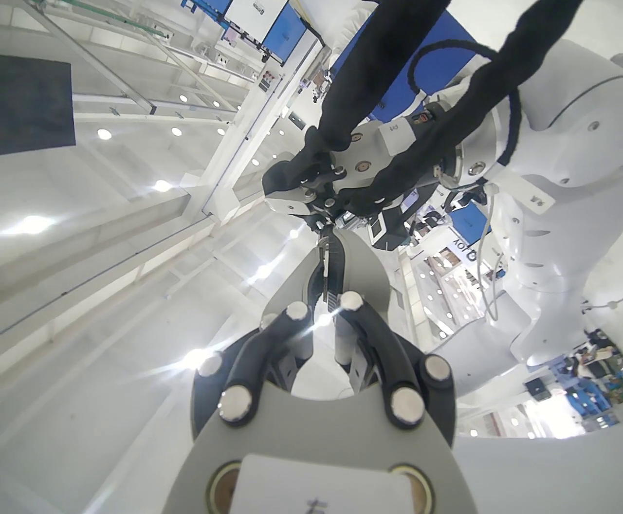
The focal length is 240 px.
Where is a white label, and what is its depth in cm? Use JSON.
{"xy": [396, 133], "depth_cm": 17.4}
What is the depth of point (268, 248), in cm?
658.9
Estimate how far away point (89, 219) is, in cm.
411.1
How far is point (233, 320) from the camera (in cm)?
513.6
